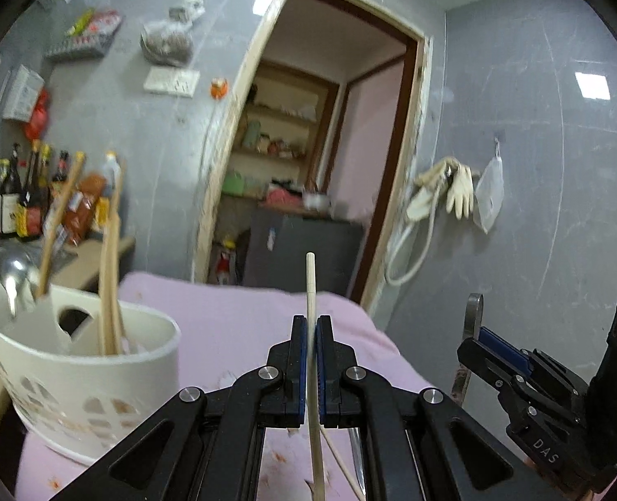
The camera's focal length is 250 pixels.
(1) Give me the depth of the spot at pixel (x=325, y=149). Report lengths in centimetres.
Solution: Close to 202.9 centimetres.
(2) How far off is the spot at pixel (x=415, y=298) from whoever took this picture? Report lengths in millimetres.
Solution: The depth is 984 millimetres.
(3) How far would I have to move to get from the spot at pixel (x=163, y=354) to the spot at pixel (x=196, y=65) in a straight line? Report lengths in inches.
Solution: Straight line: 32.8 inches.
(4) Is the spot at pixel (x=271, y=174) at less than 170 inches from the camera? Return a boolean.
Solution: True
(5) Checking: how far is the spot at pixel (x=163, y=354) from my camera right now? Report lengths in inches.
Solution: Maybe 4.1 inches.
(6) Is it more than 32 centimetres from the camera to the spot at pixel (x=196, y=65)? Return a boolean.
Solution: True
